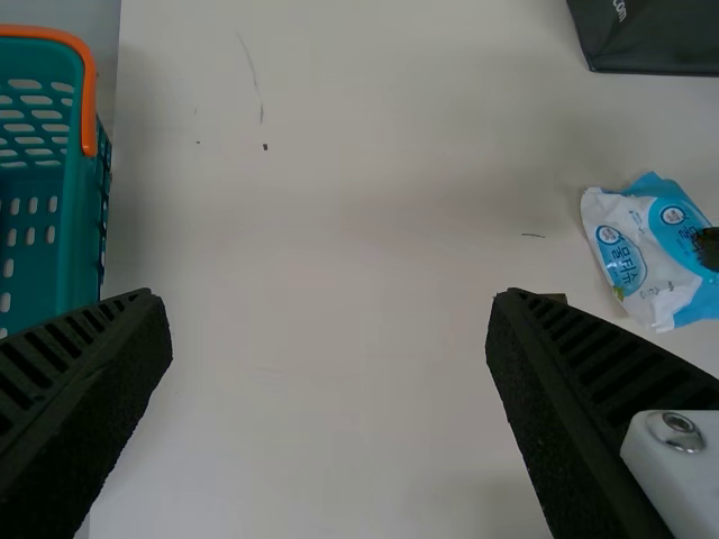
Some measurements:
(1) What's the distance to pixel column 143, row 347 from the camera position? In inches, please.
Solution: 3.7 inches
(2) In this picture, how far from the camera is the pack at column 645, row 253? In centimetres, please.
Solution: 36.6 centimetres
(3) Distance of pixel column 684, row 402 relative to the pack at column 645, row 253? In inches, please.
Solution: 13.8 inches
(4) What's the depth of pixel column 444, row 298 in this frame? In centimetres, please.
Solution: 37.2 centimetres
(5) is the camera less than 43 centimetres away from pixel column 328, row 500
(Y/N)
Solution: Y
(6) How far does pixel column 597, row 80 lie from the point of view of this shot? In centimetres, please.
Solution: 47.6 centimetres
